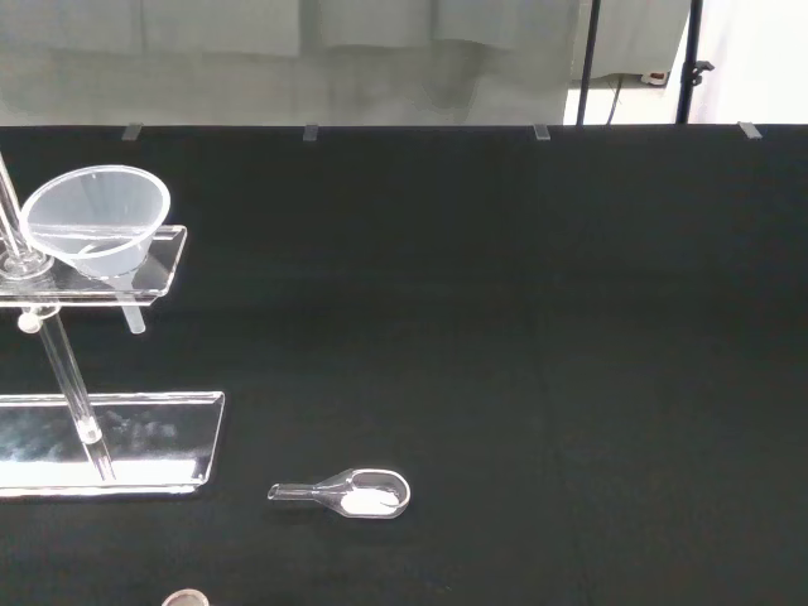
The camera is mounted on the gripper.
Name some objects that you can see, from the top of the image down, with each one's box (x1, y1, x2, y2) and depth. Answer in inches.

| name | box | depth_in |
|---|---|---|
| clear acrylic stand | [0, 155, 225, 497] | 24.5 |
| white plastic funnel | [20, 165, 170, 332] | 20.5 |
| small round cap | [18, 312, 42, 335] | 20.0 |
| clear plastic scoop | [268, 468, 410, 519] | 23.0 |

